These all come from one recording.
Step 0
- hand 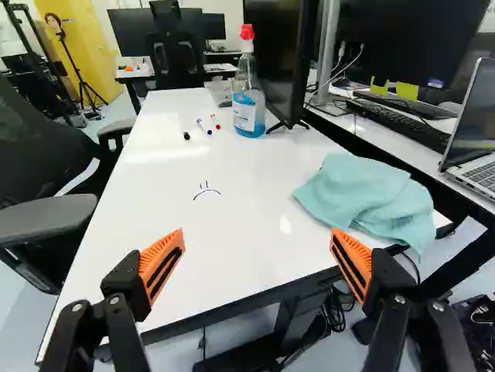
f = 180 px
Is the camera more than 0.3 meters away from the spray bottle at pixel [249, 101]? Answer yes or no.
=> Yes.
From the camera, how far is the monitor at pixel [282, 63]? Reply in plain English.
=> Depth: 0.486 meters.
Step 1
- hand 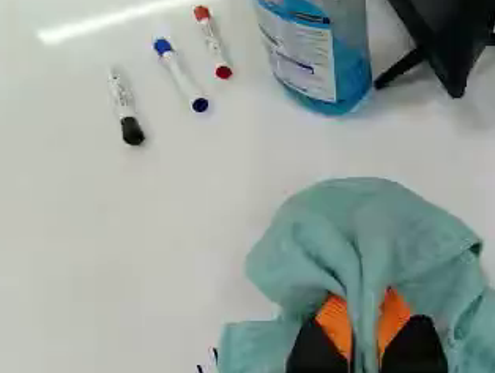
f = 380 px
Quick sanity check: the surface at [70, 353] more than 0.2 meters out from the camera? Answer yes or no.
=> Yes.
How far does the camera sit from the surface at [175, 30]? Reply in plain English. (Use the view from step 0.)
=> Roughly 1.127 meters.
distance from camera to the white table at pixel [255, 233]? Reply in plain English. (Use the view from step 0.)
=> Around 0.296 meters.
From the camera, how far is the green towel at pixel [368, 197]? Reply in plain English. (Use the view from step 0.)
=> Depth: 0.295 meters.
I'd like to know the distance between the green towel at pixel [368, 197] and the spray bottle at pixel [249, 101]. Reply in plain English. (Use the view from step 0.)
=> Straight line: 0.390 meters.
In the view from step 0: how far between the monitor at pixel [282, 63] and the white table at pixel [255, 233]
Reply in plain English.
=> It comes to 0.456 meters.
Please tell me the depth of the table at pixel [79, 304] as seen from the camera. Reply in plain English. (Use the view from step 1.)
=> Depth: 0.347 meters.
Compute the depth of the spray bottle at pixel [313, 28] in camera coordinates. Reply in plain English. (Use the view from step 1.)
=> Its depth is about 0.314 meters.
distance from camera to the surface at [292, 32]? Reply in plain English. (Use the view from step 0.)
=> Maybe 0.410 meters.
